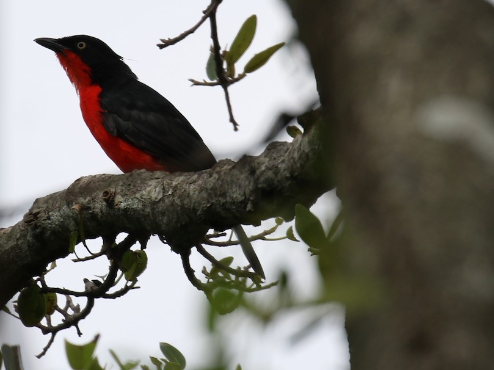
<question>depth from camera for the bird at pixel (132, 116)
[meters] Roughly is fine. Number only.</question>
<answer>0.70</answer>
